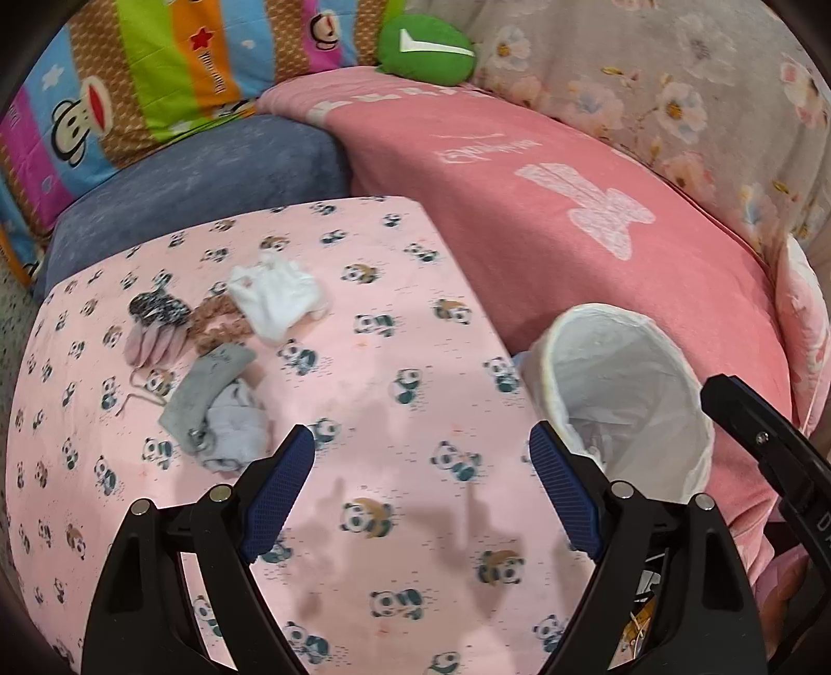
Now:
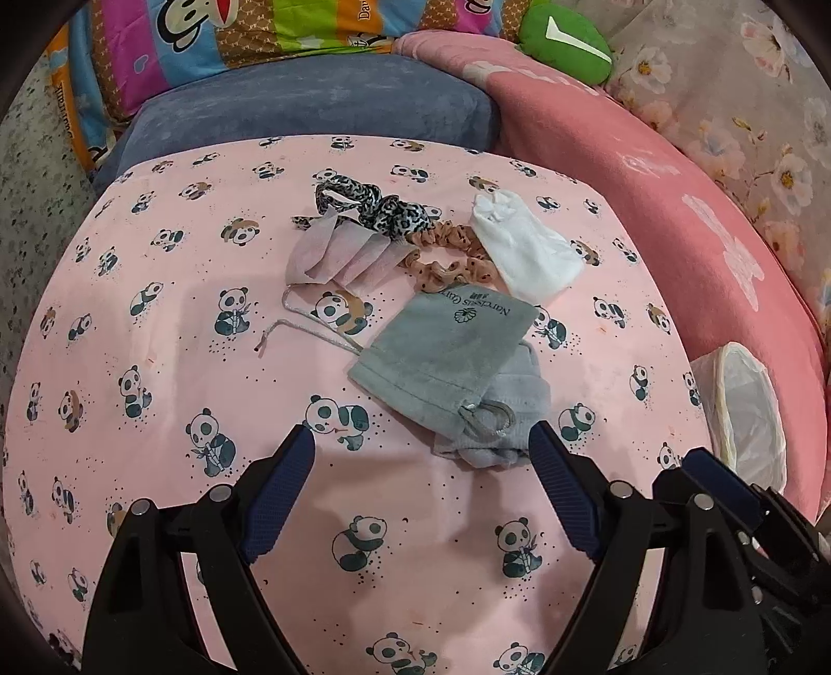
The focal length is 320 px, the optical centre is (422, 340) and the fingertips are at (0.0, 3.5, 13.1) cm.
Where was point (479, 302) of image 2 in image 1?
[221, 356]
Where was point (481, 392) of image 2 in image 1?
[198, 422]
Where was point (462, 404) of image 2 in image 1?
[189, 432]
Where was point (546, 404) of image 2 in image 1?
[248, 425]
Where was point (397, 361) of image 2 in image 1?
[177, 408]
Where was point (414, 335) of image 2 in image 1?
[188, 389]
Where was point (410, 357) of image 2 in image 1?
[183, 405]
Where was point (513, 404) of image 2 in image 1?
[217, 428]
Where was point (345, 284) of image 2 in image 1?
[155, 364]
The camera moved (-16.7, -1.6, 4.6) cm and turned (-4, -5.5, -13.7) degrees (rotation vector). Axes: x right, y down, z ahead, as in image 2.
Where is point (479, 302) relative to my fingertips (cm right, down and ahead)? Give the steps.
Same point in image 1: (221, 356)
Lens distortion: too large to triangulate
Depth by eye ~ 18.3 cm
Right of the camera = (x - centre x) * depth / focal length = (479 - 422) * 18.3 / 320 = 3.3 cm
Down from the camera = (y - centre y) * depth / focal length = (302 - 340) * 18.3 / 320 = -2.2 cm
Offset = (right, down, depth) - fingertips = (3.3, -2.2, 18.3) - (0.0, 3.5, 13.1) = (3.3, -5.7, 5.2) cm
Between the fingers? no
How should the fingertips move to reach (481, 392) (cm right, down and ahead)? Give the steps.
Same point in image 1: (198, 422)
Lens distortion: too large to triangulate
Depth by eye ~ 14.2 cm
Right of the camera = (x - centre x) * depth / focal length = (481 - 422) * 14.2 / 320 = 2.6 cm
Down from the camera = (y - centre y) * depth / focal length = (392 - 340) * 14.2 / 320 = 2.3 cm
Offset = (right, down, depth) - fingertips = (2.6, 2.3, 14.2) - (0.0, 3.5, 13.1) = (2.6, -1.2, 1.1) cm
Between the fingers? maybe
